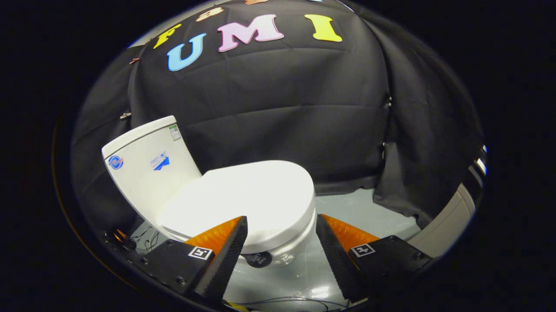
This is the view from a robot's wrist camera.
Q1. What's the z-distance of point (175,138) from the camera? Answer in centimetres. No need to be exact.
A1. Estimated at 45 cm.

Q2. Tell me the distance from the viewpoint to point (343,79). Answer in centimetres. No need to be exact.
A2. I'd say 58 cm.

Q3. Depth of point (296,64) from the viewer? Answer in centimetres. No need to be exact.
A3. 55 cm.

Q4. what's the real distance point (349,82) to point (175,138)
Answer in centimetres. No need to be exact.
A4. approx 89 cm

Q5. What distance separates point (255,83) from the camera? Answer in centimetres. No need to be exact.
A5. Depth: 61 cm.

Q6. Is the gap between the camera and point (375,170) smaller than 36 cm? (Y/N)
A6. N

